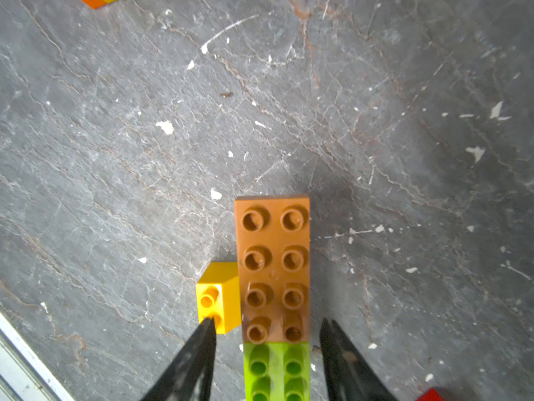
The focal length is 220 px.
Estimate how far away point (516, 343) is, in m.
0.161
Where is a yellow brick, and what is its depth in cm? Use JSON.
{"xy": [218, 286], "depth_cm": 13.3}
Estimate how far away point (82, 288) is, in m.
0.170
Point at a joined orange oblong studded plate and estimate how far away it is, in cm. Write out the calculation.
Pixel: (271, 220)
Edges: (272, 197), (276, 342)
Size in pixels = √((276 - 272)² + (342 - 197)²) = 145 px
Actual size ≈ 6.2 cm
Distance from the camera = focal length · actual size / size in pixels = 220 · 6.2 / 145 = 9.4 cm
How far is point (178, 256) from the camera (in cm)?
16.1
